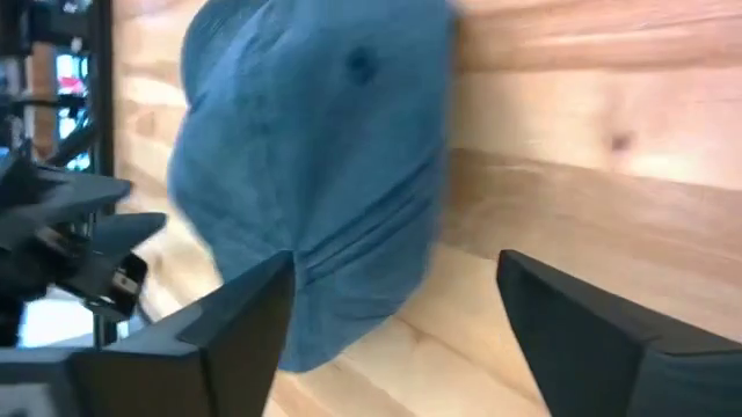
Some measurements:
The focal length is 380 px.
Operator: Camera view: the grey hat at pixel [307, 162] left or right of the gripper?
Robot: left
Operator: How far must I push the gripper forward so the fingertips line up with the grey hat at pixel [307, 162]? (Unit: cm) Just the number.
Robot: 3.8
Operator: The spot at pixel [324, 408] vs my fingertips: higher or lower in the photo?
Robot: lower
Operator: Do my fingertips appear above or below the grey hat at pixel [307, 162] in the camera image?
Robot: below
